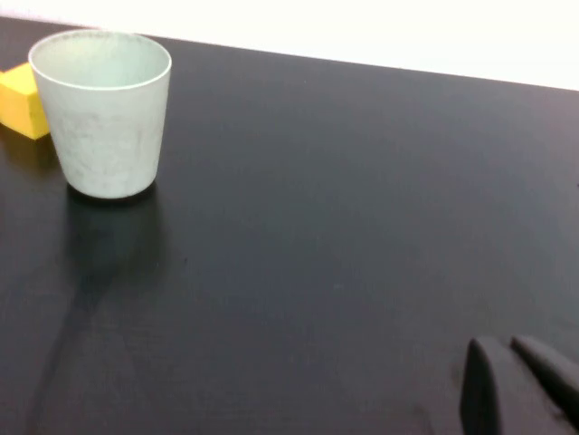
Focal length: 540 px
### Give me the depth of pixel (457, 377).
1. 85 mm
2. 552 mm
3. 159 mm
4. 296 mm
4

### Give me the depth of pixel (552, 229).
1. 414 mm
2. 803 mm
1

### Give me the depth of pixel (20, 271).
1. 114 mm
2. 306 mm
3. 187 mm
2

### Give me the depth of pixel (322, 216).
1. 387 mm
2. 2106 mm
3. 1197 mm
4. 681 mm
1

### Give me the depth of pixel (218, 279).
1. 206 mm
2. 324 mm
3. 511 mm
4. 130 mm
2

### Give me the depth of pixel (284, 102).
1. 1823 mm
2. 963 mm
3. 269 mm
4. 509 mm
4

